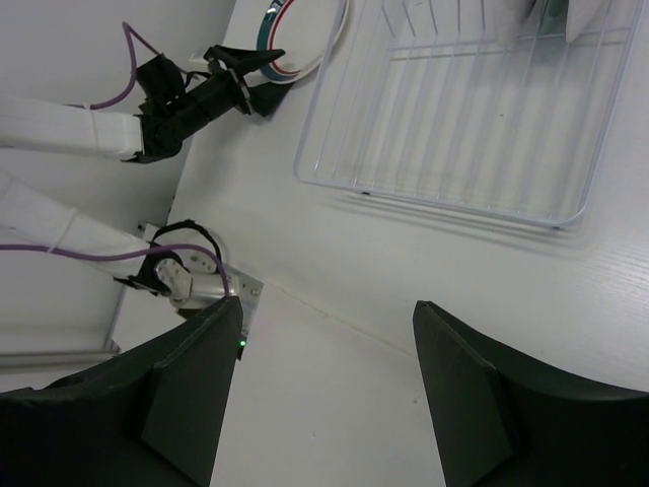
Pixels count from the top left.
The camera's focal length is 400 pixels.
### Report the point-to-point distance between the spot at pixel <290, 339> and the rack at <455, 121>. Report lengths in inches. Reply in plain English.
The 3D distance between the spot at pixel <290, 339> and the rack at <455, 121> comes to 14.4 inches.

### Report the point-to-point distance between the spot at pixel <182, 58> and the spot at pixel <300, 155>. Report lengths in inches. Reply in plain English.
The 3D distance between the spot at pixel <182, 58> and the spot at pixel <300, 155> comes to 18.8 inches.

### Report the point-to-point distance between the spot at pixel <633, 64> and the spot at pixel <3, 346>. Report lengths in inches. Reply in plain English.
The 3D distance between the spot at pixel <633, 64> and the spot at pixel <3, 346> comes to 42.4 inches.

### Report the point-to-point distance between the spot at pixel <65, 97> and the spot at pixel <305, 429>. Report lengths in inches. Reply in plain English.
The 3D distance between the spot at pixel <65, 97> and the spot at pixel <305, 429> comes to 28.6 inches.

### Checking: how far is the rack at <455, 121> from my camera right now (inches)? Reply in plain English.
The image puts the rack at <455, 121> at a depth of 18.9 inches.

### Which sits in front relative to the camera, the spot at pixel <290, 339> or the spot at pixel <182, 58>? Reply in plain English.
The nearer to the camera, of the spot at pixel <290, 339> and the spot at pixel <182, 58>, is the spot at pixel <290, 339>.

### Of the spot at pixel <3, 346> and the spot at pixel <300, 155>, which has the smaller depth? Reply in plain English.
In this photo, of the spot at pixel <3, 346> and the spot at pixel <300, 155>, the one closer to the camera is the spot at pixel <300, 155>.

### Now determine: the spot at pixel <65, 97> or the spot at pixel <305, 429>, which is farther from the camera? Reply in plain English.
From the camera's viewpoint, the farther of the spot at pixel <65, 97> and the spot at pixel <305, 429> is the spot at pixel <65, 97>.

